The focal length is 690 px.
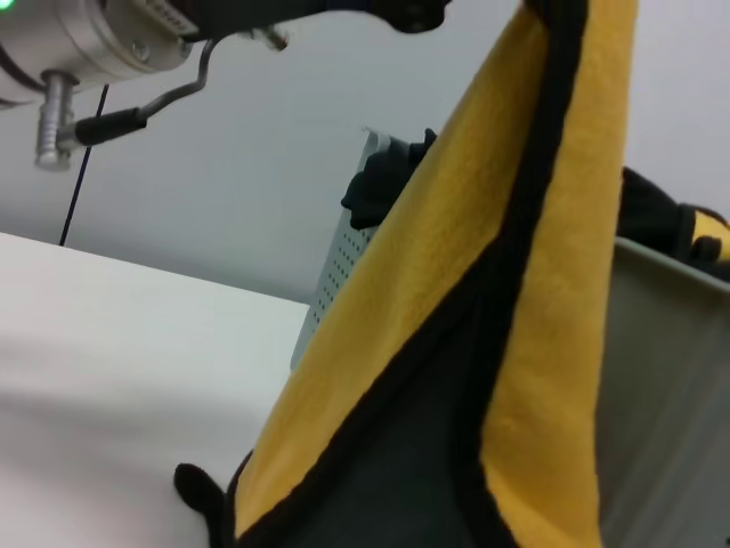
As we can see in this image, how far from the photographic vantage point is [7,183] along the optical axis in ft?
2.006

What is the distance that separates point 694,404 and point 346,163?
51.7 centimetres

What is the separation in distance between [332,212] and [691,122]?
38.8cm

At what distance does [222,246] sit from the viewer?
0.710 meters

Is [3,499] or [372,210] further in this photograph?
[372,210]

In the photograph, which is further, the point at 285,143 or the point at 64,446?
the point at 285,143

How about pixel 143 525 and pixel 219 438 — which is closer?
pixel 143 525

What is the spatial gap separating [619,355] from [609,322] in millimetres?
14

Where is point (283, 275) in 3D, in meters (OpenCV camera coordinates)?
(-0.097, 0.000, 0.748)

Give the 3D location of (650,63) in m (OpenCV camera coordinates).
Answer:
(0.272, -0.208, 0.682)

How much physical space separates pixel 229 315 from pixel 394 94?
28.1 cm

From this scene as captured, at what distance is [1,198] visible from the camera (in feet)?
2.014

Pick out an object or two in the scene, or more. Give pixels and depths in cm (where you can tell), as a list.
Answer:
- towel (456, 287)
- box wall (667, 389): 25.6 cm

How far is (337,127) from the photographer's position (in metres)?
0.702

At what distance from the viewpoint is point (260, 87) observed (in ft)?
2.163

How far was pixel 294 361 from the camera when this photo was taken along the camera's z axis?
0.524m

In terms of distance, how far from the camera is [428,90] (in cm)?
72.0

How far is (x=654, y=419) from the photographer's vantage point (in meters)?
0.260
